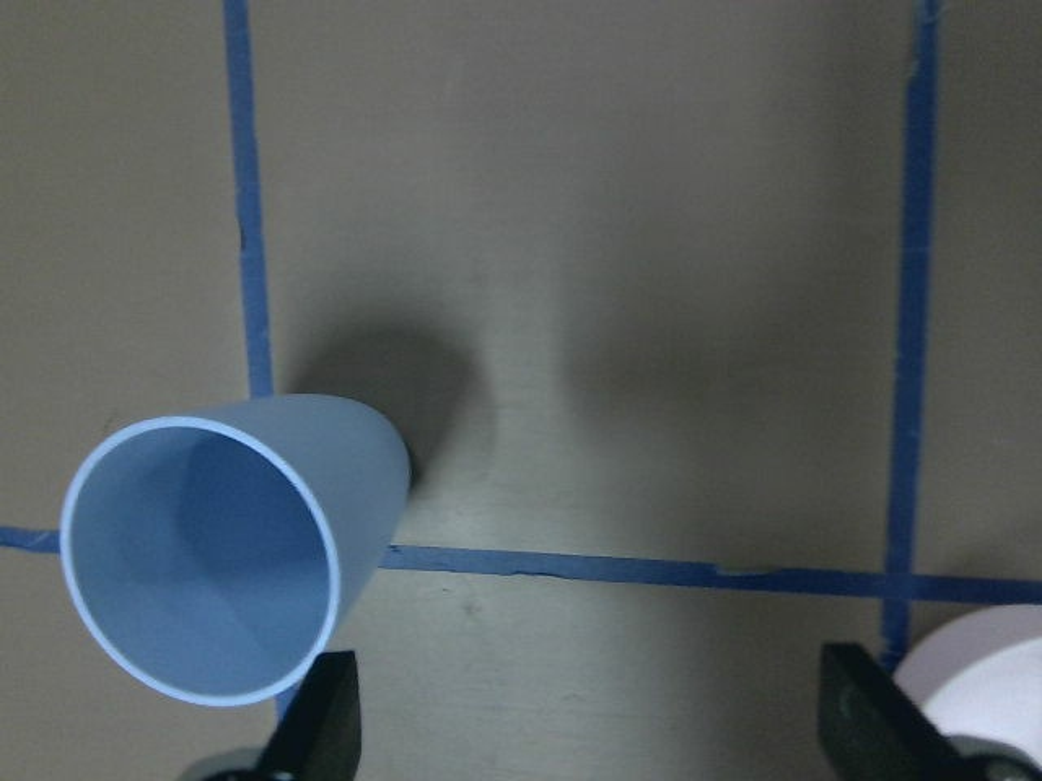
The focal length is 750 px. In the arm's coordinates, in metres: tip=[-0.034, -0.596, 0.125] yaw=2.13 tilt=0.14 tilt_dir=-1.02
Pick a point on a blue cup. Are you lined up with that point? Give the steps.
Blue cup: pixel (225, 529)
Going straight down, the gripper lands at: (606, 508)
Offset right in the image ≈ -0.130 m
Offset up in the image ≈ 0.001 m
Image right, in the arm's axes = (cos(yaw), sin(yaw)) = (cos(2.13), sin(2.13)) = (-0.531, 0.848)
Image up, in the arm's axes = (-sin(yaw), cos(yaw)) = (-0.848, -0.531)
Move = offset right · image right + offset up · image up = -0.130 · (-0.531, 0.848) + 0.001 · (-0.848, -0.531) = (0.068, -0.111) m
Target = tip + move = (-0.034, -0.596) + (0.068, -0.111) = (0.034, -0.707) m
Length of the move = √(0.068² + (-0.111)²) = 0.130 m
Lined up (within 0.02 m)? 0.130 ≥ 0.02, so no
